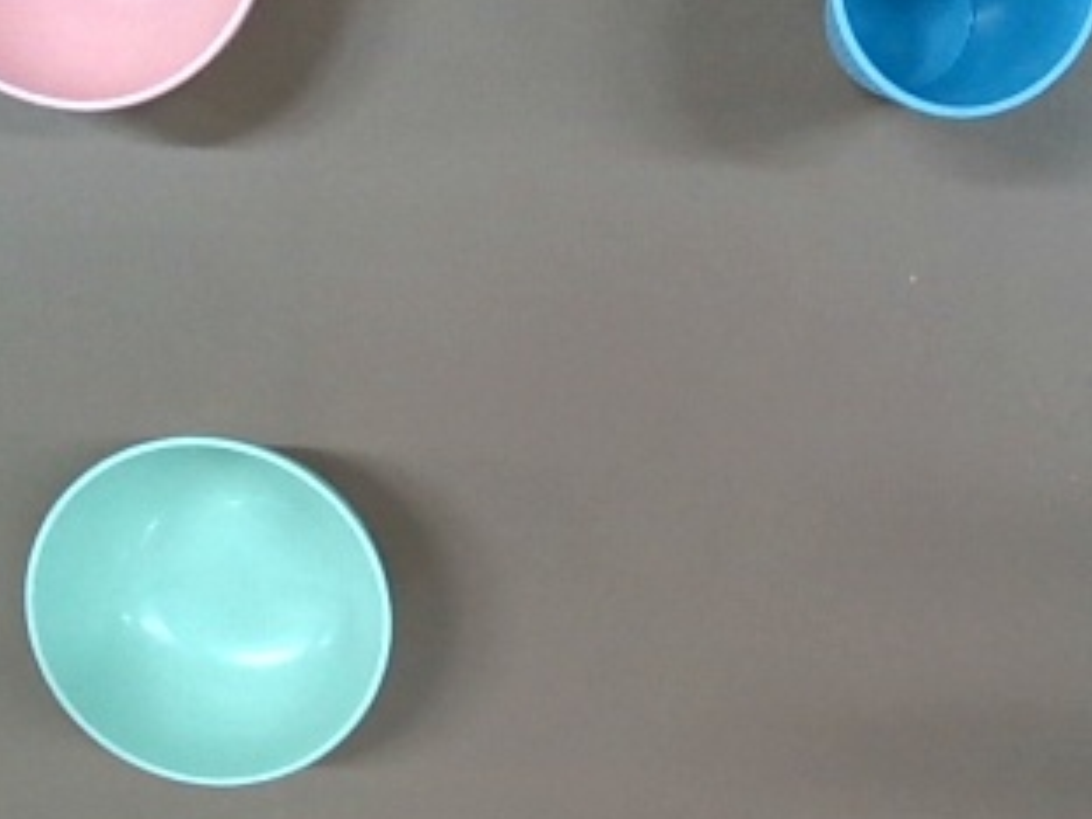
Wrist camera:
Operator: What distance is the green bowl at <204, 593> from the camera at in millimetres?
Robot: 552
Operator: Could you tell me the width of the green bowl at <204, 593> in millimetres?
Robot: 138
